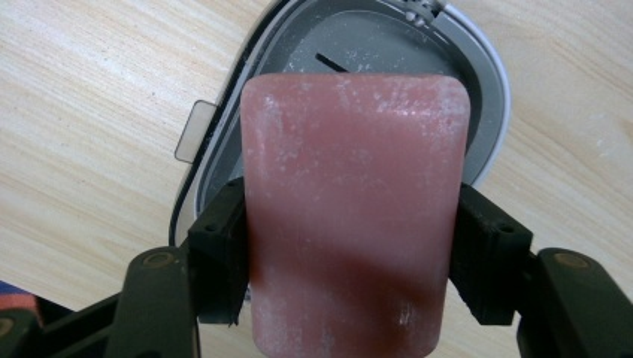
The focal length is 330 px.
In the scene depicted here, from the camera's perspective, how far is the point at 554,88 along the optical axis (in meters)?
0.15

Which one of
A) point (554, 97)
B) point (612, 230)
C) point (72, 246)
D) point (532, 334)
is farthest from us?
point (72, 246)

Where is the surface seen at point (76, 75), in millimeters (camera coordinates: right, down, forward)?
(-118, -51, 159)

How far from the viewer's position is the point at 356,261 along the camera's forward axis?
0.252 ft

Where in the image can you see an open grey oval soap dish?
(481, 82)

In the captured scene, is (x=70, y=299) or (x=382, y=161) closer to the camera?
(x=382, y=161)

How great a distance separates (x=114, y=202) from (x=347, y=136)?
16.9 cm

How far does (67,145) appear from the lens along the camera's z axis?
173 millimetres

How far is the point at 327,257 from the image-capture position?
7.7cm

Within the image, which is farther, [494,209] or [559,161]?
[559,161]

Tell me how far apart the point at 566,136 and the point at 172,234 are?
212 mm

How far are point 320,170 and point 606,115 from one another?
6.15 inches

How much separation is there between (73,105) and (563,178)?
0.820 feet

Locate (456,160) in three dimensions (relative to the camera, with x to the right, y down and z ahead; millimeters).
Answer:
(31, -4, 71)

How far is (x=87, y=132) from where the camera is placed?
17.0 centimetres

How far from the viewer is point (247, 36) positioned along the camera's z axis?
147 millimetres

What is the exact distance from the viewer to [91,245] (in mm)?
197

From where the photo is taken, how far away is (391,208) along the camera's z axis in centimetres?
7.3

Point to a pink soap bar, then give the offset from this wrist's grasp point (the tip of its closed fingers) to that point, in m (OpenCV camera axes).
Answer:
(351, 194), offset (-0.001, -0.003, -0.040)
